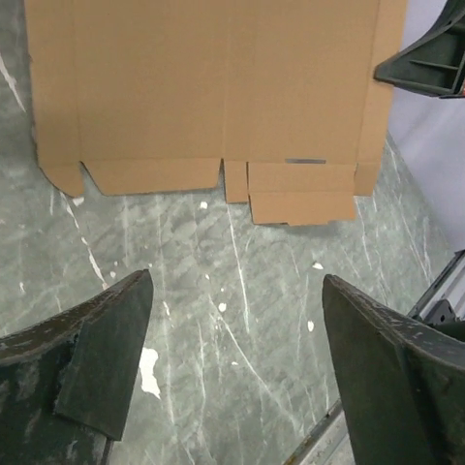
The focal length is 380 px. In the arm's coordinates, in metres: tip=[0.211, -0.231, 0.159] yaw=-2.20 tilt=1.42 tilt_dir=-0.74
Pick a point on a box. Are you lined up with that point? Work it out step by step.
Box: at (154, 91)
Where the gripper would land if lowered vertically: (109, 349)
Offset right in the image ≈ -0.017 m (measured parallel to the ground, though from here the point appears right of the landing spot)
Offset up in the image ≈ 0.193 m
Image right, in the arm's axes = (cos(yaw), sin(yaw)) = (cos(-2.20), sin(-2.20)) = (-0.589, -0.808)
Image up, in the arm's axes = (-sin(yaw), cos(yaw)) = (0.808, -0.589)
Move = offset right × image right + offset up × image up = -0.017 × (-0.589, -0.808) + 0.193 × (0.808, -0.589) = (0.166, -0.100) m
Goal = tip + move = (0.211, -0.231) + (0.166, -0.100) = (0.377, -0.331) m
Length of the move = √(0.166² + (-0.100)²) = 0.194 m
Lined up (within 0.02 m)? 0.194 ≥ 0.02, so no
